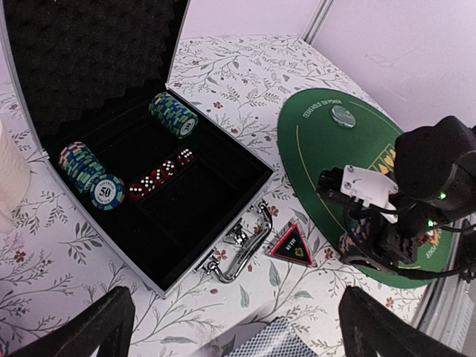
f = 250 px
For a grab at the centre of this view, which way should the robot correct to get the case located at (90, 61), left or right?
left

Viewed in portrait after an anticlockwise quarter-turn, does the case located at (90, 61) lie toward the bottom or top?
bottom

